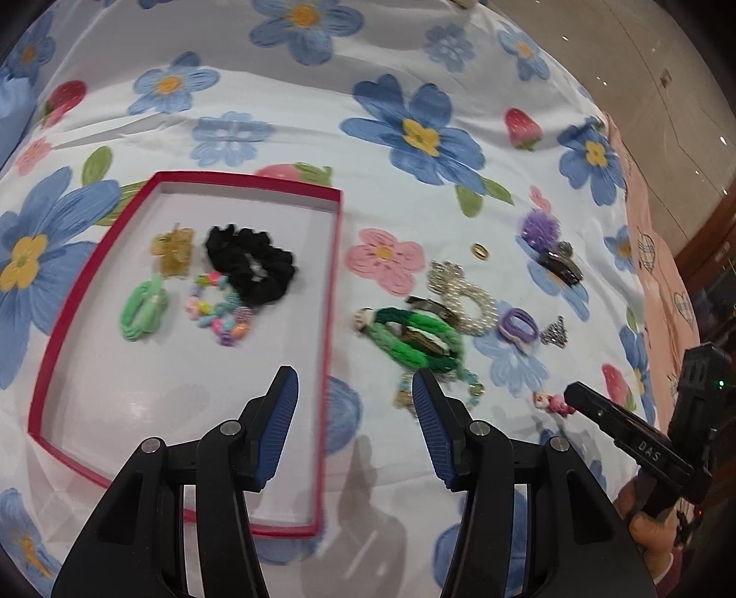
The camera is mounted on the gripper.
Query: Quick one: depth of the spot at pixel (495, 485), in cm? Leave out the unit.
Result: 5.3
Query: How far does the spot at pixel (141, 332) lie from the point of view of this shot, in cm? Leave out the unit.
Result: 16.8
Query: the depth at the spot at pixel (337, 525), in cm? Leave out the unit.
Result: 13.4
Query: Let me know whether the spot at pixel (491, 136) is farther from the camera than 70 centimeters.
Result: no
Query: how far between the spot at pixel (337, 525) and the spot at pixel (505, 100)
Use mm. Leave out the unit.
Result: 730
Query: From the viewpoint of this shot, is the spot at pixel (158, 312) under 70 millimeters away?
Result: no
